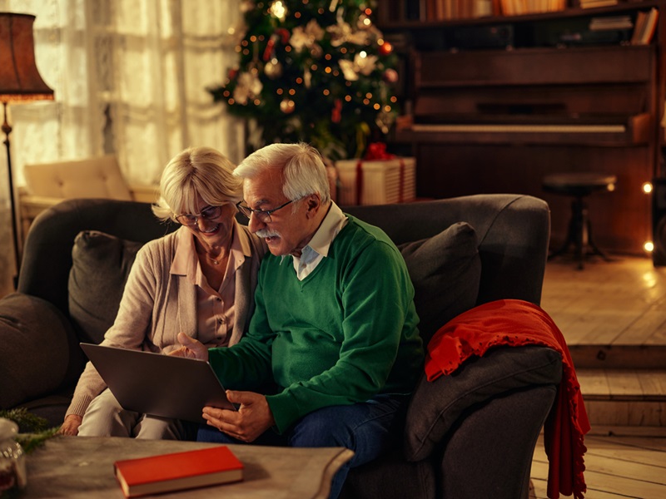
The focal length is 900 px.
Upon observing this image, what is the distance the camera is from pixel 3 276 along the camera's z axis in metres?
4.24

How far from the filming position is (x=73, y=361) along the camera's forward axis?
260cm

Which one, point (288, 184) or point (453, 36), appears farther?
point (453, 36)

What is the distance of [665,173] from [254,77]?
101 inches

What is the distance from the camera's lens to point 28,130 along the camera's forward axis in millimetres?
4443

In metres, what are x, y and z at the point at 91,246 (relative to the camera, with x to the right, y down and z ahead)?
(-0.70, -0.01, 2.63)

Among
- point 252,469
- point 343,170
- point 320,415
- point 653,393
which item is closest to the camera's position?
point 252,469

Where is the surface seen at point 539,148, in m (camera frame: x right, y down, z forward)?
(1.37, -0.67, 5.95)

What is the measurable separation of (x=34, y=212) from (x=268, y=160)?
241 centimetres

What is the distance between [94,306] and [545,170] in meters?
4.00

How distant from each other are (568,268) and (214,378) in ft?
12.7

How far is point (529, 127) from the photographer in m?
5.66

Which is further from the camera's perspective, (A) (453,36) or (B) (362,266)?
(A) (453,36)

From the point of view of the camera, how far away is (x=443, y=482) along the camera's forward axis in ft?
6.64

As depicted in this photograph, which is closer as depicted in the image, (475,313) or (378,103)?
(475,313)

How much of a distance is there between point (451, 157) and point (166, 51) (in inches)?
83.7

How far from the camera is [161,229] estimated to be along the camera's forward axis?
2.78 m

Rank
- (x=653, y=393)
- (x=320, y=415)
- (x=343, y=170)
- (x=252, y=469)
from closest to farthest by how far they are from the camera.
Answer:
(x=252, y=469), (x=320, y=415), (x=653, y=393), (x=343, y=170)

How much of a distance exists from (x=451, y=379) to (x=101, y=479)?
2.63 feet

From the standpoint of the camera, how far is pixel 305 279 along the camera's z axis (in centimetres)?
218

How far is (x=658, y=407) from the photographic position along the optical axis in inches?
127

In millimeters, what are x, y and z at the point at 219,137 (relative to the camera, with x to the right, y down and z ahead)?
(-720, -710, 5712)

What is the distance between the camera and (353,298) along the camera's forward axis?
206 centimetres
